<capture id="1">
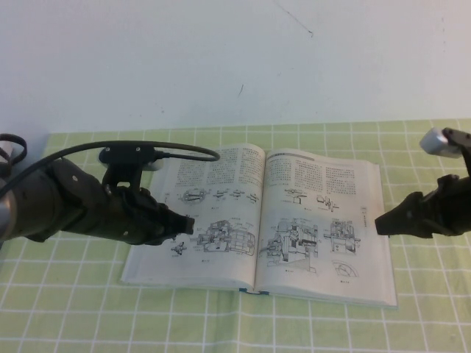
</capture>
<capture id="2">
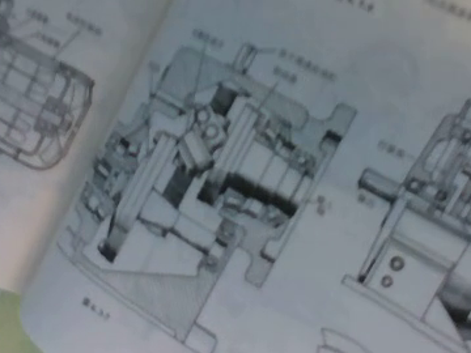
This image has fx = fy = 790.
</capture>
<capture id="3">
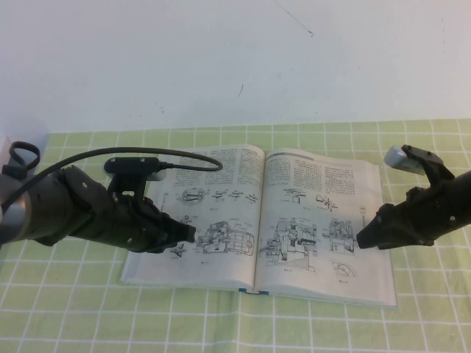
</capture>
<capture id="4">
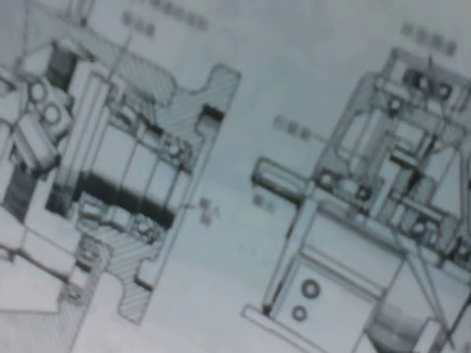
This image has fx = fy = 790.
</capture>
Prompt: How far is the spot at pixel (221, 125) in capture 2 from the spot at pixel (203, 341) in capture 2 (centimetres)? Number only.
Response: 6.2

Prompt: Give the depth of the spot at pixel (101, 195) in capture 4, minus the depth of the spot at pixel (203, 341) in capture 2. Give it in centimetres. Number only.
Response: -5.6

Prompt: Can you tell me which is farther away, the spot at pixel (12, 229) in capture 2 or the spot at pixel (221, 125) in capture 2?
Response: spot at pixel (12, 229) in capture 2

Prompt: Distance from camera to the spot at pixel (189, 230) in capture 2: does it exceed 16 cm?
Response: Yes.

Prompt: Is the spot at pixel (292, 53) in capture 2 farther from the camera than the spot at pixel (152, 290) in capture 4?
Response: Yes.

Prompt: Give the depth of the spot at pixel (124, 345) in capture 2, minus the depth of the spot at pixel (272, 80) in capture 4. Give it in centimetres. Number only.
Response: 8.2

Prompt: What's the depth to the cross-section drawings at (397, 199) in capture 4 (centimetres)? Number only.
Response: 14.0

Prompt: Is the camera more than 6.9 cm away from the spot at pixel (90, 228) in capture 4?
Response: Yes.

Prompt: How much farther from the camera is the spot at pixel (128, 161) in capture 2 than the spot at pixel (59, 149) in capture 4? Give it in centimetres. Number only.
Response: 7.4

